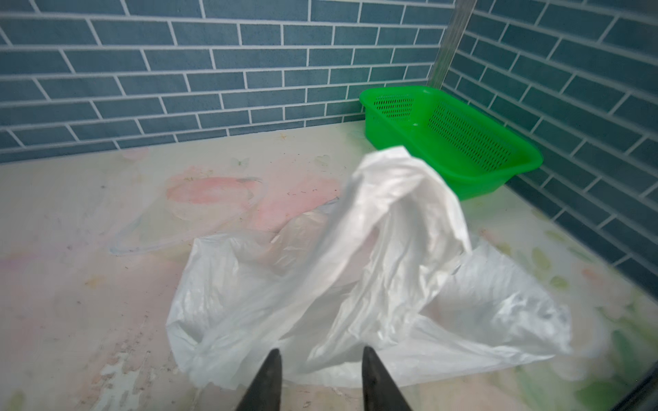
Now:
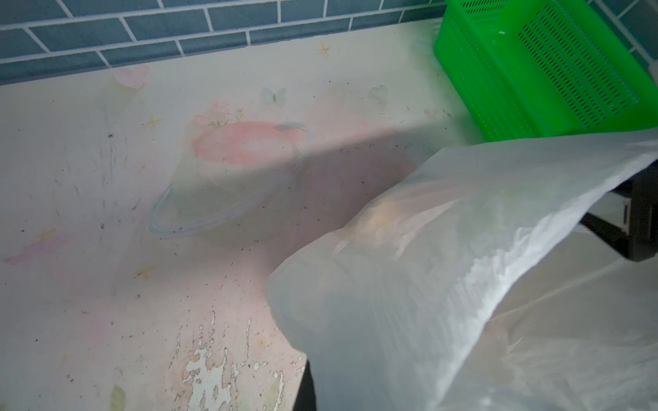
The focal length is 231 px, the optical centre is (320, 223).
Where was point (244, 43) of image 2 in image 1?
[224, 135]
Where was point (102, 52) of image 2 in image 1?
[117, 141]
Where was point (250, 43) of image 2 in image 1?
[229, 135]
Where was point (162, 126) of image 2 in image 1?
[146, 180]
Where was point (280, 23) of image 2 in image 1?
[251, 123]
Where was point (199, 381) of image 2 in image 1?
[110, 386]
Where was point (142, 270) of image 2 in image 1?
[90, 281]
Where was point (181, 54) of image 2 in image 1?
[176, 142]
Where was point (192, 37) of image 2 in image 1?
[185, 132]
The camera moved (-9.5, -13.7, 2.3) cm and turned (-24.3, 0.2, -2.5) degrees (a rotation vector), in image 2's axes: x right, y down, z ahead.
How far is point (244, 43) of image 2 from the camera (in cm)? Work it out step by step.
Same point in image 1: (224, 135)
Lens distortion: small, but non-square pixels can throw off triangulation
Depth by eye ≈ 45.1 cm
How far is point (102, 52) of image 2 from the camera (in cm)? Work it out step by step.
Same point in image 1: (117, 141)
Lens distortion: small, but non-square pixels can throw off triangulation
Depth by eye ≈ 38.9 cm
